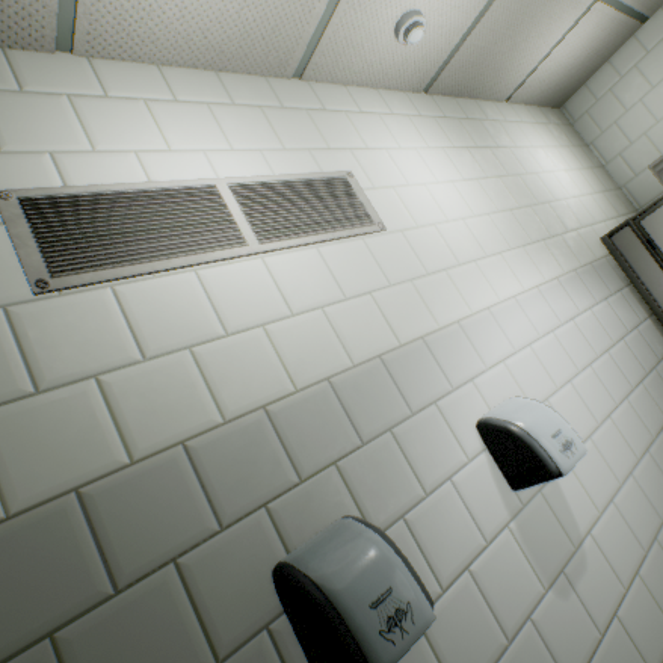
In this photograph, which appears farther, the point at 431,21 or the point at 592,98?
the point at 592,98

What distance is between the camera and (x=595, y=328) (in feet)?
8.62

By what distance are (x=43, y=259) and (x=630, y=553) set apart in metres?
2.37

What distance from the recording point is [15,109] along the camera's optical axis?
5.27ft

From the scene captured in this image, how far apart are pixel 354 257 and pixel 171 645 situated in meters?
1.37

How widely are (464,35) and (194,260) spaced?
2174 millimetres

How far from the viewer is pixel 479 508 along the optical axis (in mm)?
1694

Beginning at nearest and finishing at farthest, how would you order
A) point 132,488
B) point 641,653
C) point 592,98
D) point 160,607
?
point 160,607 < point 132,488 < point 641,653 < point 592,98

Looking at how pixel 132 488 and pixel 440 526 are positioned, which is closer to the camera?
pixel 132 488

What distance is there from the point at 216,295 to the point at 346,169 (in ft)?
3.25

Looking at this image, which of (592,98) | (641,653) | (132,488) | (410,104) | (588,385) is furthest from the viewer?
(592,98)

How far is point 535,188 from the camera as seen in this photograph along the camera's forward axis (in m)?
3.11

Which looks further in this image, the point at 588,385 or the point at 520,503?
the point at 588,385

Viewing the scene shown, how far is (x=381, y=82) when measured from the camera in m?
2.68

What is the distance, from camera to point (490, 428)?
5.91 feet

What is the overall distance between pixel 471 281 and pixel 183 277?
1344 millimetres

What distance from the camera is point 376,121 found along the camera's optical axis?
255cm

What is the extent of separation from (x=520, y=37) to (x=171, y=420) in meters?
3.07

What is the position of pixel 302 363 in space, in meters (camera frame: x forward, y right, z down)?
(1.65, -0.09, 0.10)

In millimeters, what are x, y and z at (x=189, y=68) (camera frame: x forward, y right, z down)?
(2059, -583, -1108)

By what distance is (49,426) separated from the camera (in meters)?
1.25

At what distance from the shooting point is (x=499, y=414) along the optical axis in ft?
5.99

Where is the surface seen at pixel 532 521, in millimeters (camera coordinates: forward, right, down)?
(1771, 759, 710)
